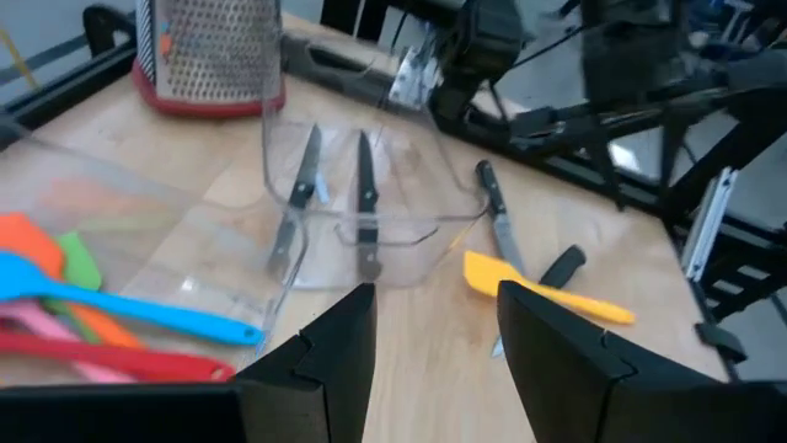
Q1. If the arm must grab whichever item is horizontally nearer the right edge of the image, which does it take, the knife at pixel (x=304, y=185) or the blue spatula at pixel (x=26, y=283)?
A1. the knife

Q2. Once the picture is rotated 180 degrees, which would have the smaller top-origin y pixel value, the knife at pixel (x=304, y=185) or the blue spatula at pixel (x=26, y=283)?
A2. the blue spatula

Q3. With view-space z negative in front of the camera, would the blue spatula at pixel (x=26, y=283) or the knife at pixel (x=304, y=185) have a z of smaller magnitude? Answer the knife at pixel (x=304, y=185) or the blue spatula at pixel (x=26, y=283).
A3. the blue spatula

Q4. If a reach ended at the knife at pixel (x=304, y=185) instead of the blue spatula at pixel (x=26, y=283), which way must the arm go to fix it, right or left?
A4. left

